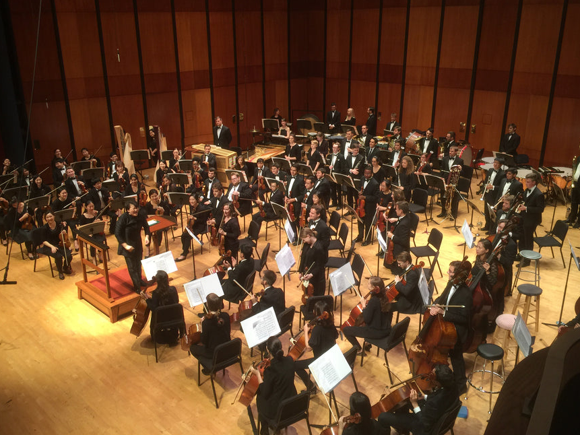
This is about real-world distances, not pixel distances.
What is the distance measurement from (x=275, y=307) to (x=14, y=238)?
20.7 feet

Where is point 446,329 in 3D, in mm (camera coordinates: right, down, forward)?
(1846, 1325, 6015)

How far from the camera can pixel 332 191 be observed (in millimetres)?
12769

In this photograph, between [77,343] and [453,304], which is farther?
[77,343]

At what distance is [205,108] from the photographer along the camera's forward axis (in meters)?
17.3

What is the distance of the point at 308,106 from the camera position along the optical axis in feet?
66.3

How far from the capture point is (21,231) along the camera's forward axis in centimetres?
1002

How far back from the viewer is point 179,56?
16.3m

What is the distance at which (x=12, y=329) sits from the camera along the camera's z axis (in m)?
8.13

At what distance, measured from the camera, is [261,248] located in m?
10.7

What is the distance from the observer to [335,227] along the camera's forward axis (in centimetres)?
956

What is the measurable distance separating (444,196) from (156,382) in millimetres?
7928

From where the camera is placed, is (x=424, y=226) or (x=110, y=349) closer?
(x=110, y=349)

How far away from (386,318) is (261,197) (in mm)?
5485

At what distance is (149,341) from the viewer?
7813 mm

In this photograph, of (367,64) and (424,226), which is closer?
(424,226)

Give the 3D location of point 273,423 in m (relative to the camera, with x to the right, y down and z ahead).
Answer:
(-0.17, 2.19, 5.40)

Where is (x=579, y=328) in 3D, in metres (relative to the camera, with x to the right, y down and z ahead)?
(1.52, 0.59, 2.69)

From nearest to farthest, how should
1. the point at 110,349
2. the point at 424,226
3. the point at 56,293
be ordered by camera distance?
the point at 110,349
the point at 56,293
the point at 424,226

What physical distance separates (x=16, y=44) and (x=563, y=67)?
14.8 meters

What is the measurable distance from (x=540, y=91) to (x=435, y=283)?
844 cm

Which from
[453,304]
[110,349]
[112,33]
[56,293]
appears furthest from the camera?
[112,33]

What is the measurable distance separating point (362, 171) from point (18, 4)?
10042mm
